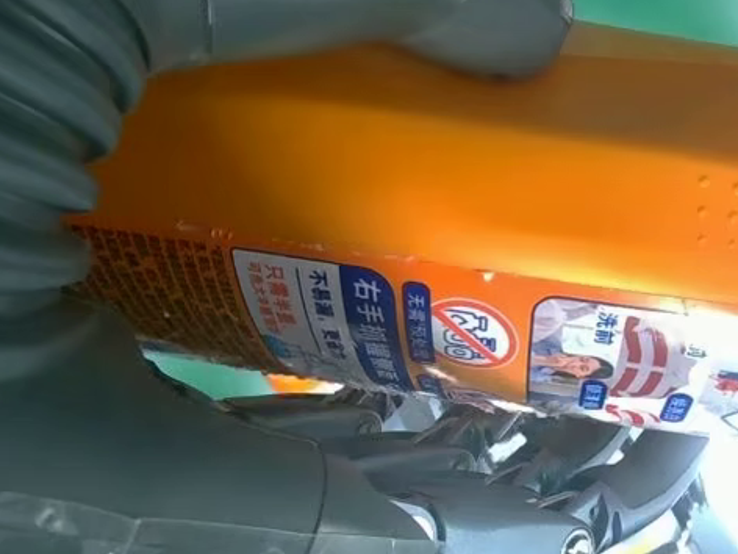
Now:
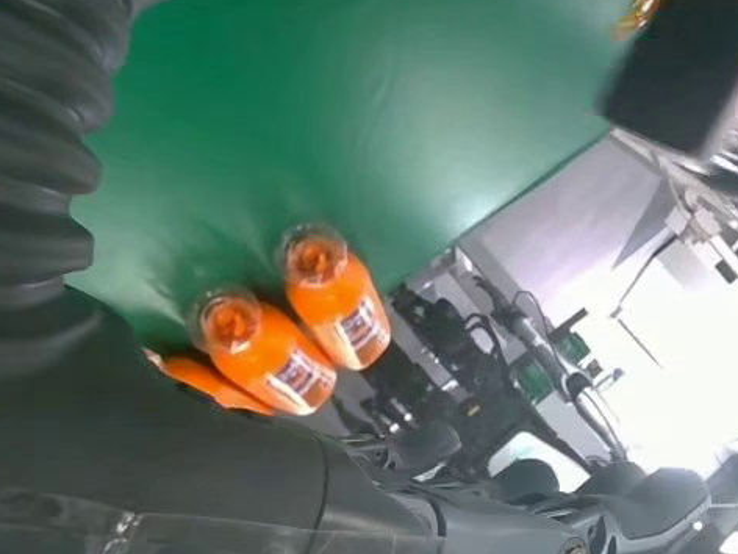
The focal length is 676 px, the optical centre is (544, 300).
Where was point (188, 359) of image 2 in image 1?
hidden
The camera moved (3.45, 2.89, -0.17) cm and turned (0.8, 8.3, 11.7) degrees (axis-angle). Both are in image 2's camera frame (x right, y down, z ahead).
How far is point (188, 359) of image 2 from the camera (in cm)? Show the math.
Same point in image 1: hidden, so can't triangulate
Estimated depth ≈ 58.6 cm
